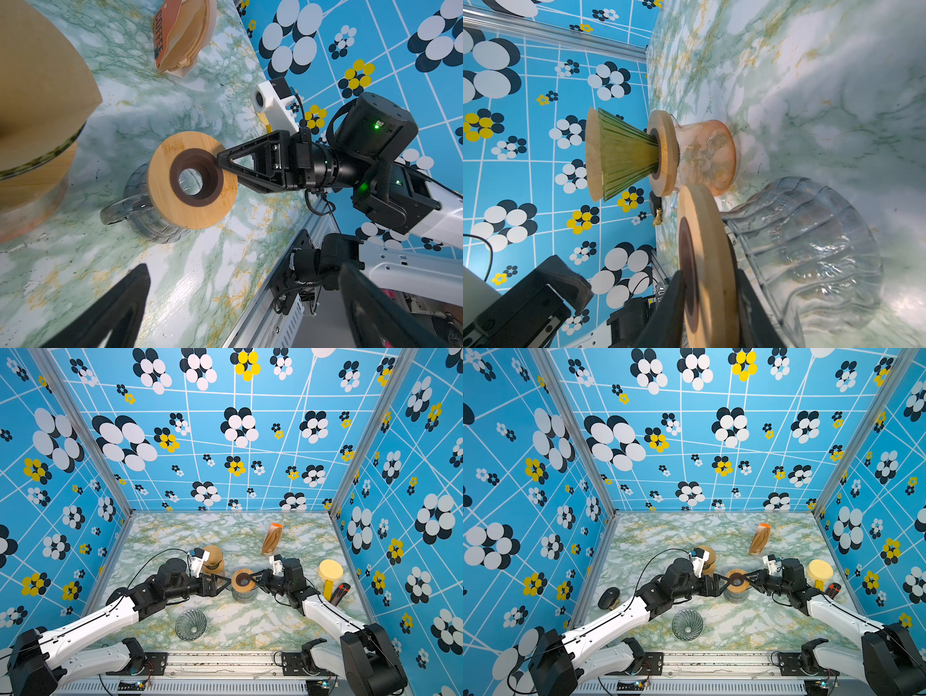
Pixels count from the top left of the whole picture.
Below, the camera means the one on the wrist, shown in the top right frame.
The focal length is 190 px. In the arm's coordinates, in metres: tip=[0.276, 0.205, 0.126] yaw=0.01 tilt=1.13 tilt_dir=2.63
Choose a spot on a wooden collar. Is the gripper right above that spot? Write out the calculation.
Wooden collar: pixel (714, 241)
Where the gripper would land: (705, 279)
Error right in the image ≈ 0.011 m
Error up in the image ≈ 0.022 m
Image right, in the arm's axes = (cos(yaw), sin(yaw)) = (cos(0.01), sin(0.01)) = (1.000, 0.010)
Image up, in the arm's axes = (-sin(yaw), cos(yaw)) = (-0.010, 1.000)
Move = error right × image right + error up × image up = 0.011 × (1.000, 0.010) + 0.022 × (-0.010, 1.000) = (0.011, 0.022) m
Goal = tip + move = (0.276, 0.205) + (0.011, 0.022) = (0.287, 0.227) m
Distance to move = √(0.011² + 0.022²) = 0.025 m
Lined up (within 0.02 m)? 0.025 ≥ 0.02, so no
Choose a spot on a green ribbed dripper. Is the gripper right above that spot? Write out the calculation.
Green ribbed dripper: pixel (628, 157)
Where the gripper would land: (705, 279)
Error right in the image ≈ -0.127 m
Error up in the image ≈ 0.063 m
Image right, in the arm's axes = (cos(yaw), sin(yaw)) = (cos(0.01), sin(0.01)) = (1.000, 0.010)
Image up, in the arm's axes = (-sin(yaw), cos(yaw)) = (-0.010, 1.000)
Move = error right × image right + error up × image up = -0.127 × (1.000, 0.010) + 0.063 × (-0.010, 1.000) = (-0.128, 0.062) m
Goal = tip + move = (0.276, 0.205) + (-0.128, 0.062) = (0.148, 0.267) m
Distance to move = √((-0.128)² + 0.062²) = 0.142 m
Lined up (within 0.02 m)? 0.142 ≥ 0.02, so no
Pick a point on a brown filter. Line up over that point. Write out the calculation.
Brown filter: pixel (594, 154)
Where the gripper would land: (705, 279)
Error right in the image ≈ -0.118 m
Error up in the image ≈ 0.064 m
Image right, in the arm's axes = (cos(yaw), sin(yaw)) = (cos(0.01), sin(0.01)) = (1.000, 0.010)
Image up, in the arm's axes = (-sin(yaw), cos(yaw)) = (-0.010, 1.000)
Move = error right × image right + error up × image up = -0.118 × (1.000, 0.010) + 0.064 × (-0.010, 1.000) = (-0.119, 0.063) m
Goal = tip + move = (0.276, 0.205) + (-0.119, 0.063) = (0.157, 0.268) m
Distance to move = √((-0.119)² + 0.063²) = 0.135 m
Lined up before moving (within 0.02 m)? 0.135 ≥ 0.02, so no
